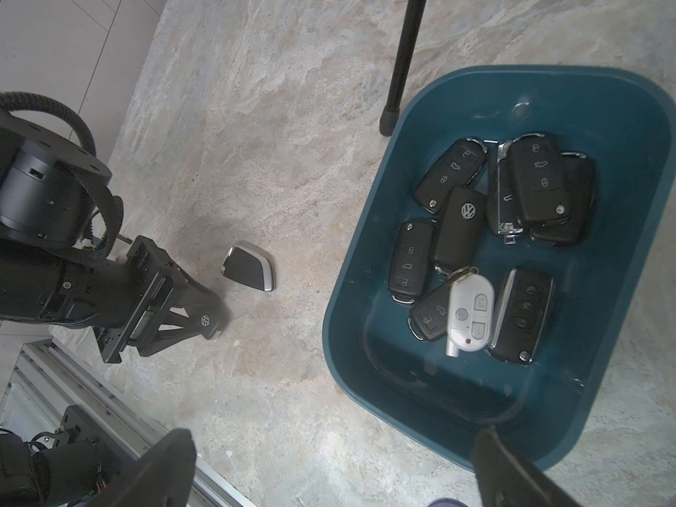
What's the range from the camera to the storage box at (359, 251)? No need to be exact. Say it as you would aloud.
twenty-four centimetres
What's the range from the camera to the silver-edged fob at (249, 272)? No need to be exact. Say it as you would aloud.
thirty-four centimetres
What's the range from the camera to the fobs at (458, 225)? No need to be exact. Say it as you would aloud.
twenty-four centimetres
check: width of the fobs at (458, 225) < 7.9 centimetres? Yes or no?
yes
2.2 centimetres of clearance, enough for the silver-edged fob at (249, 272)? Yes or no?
no
